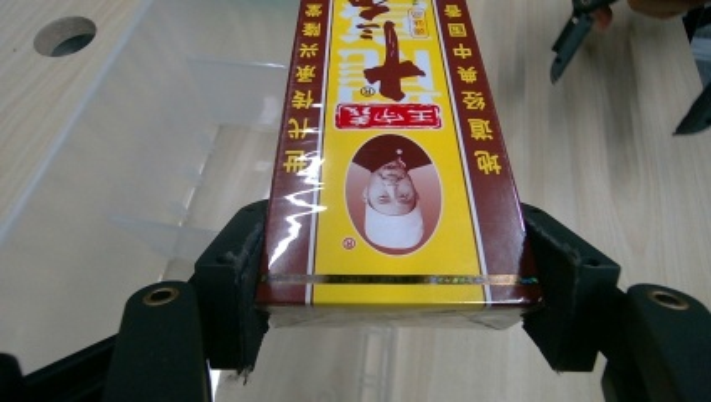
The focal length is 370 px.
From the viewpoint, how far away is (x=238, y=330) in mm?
71

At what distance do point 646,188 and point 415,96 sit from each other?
22.4 centimetres

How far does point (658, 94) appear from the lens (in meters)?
0.278

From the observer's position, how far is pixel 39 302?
0.141 meters

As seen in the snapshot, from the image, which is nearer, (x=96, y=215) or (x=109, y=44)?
(x=96, y=215)

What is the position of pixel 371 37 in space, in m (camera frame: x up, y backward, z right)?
(0.058, -0.128, 0.006)

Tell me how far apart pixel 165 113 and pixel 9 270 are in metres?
0.107

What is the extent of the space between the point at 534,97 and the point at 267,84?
0.648 ft

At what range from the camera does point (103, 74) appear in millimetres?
161

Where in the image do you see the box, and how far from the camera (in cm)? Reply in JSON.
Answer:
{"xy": [394, 168], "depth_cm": 9.1}

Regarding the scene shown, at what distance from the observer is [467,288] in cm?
7.8

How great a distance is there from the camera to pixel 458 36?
131 mm

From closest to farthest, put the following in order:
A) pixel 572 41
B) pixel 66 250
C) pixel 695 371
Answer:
pixel 695 371
pixel 66 250
pixel 572 41

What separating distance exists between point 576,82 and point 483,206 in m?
0.260

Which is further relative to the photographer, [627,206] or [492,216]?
[627,206]

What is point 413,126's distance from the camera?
0.098 m

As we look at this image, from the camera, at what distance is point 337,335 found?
0.648 ft

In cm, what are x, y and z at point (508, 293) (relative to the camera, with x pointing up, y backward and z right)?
(-2.0, -7.7, 3.3)
